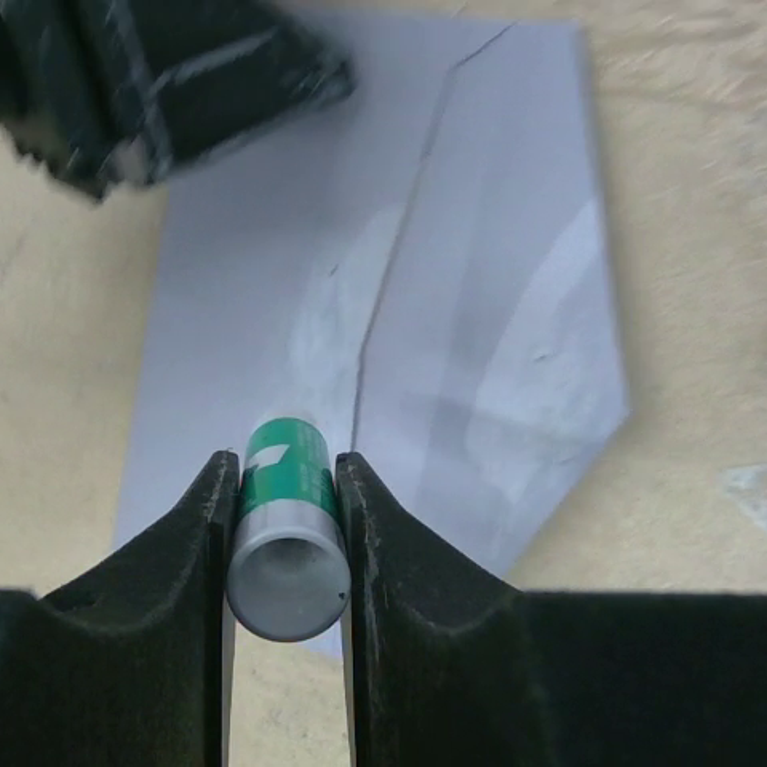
The width across the green-and-white glue stick @ column 286, row 568 works out to 17 millimetres.
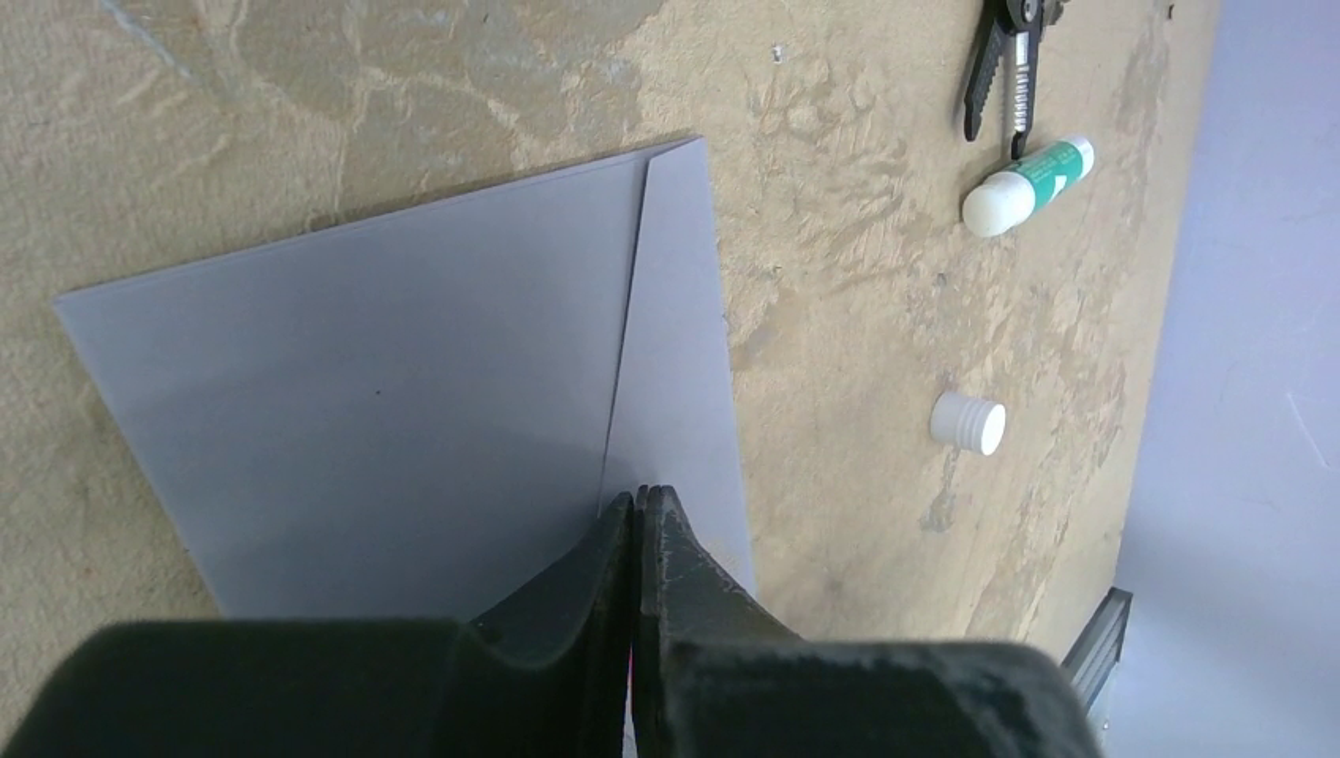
The width across the white cap @ column 964, row 417 works out to 25 millimetres.
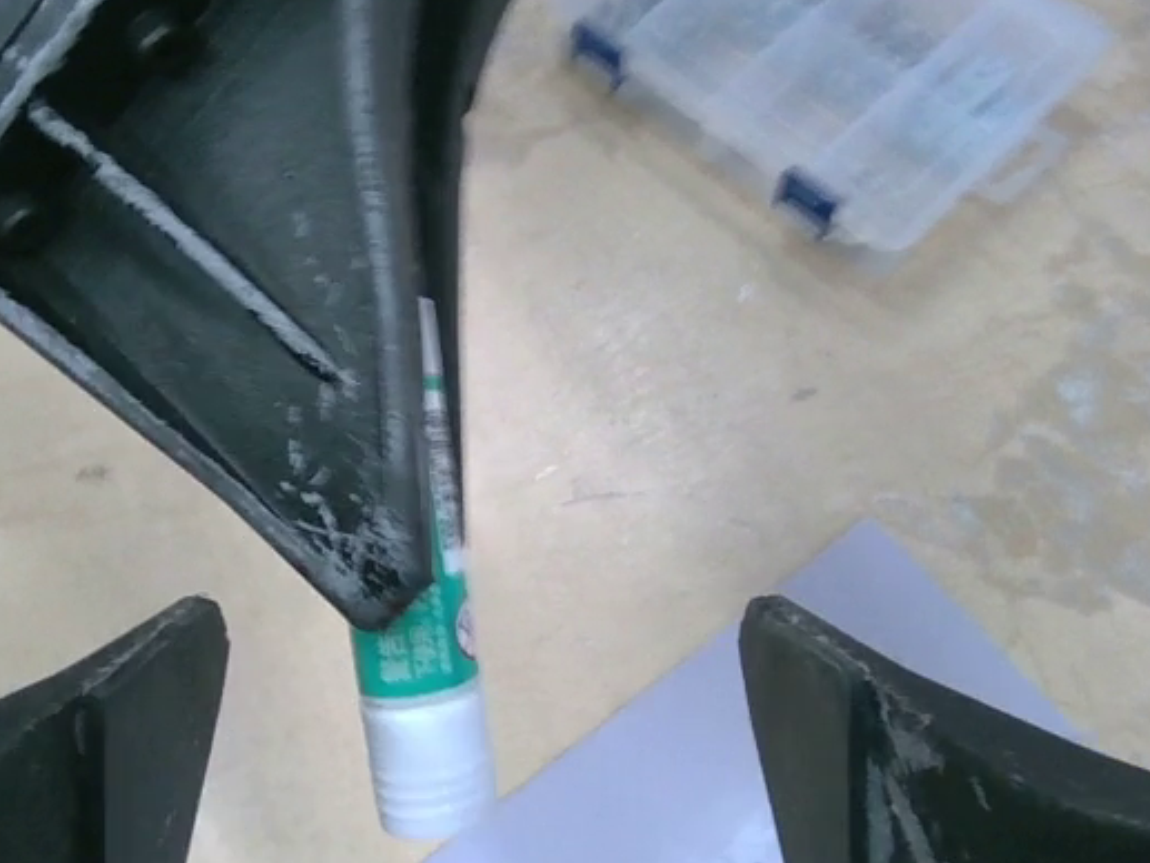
The width across the small white round cap @ column 425, row 735 works out to 18 millimetres.
